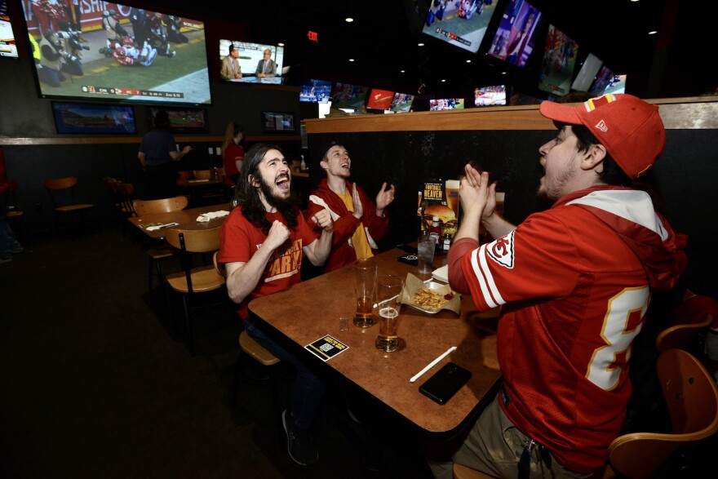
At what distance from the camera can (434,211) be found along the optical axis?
2297 mm

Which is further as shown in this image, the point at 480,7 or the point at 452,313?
the point at 480,7

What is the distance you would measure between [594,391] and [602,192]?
540 mm

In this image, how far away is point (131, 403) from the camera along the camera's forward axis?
222cm

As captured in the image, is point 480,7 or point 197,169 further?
point 197,169

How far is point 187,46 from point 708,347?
8.52m

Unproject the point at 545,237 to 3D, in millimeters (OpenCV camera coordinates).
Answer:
(476, -6, 863)

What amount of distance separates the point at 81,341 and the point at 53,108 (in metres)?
5.09

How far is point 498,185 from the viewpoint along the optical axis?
2158 mm

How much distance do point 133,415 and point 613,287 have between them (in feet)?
8.58

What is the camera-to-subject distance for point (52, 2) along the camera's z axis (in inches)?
211

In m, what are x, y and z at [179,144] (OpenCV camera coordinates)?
(-3.81, -2.02, 7.16)

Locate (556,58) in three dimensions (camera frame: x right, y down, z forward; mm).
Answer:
(3759, -3455, 6449)

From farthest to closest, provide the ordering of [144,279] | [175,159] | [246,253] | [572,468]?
1. [175,159]
2. [144,279]
3. [246,253]
4. [572,468]

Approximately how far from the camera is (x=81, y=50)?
18.9 ft

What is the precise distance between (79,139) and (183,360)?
5.73 metres

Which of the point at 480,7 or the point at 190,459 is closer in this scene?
the point at 190,459

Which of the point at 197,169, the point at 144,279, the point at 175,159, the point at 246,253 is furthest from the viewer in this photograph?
the point at 197,169

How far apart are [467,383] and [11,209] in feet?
25.2

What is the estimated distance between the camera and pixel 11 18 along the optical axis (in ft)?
16.7

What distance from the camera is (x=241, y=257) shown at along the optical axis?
5.50 feet

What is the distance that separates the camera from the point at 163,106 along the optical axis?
268 inches

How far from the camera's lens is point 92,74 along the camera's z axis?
589cm
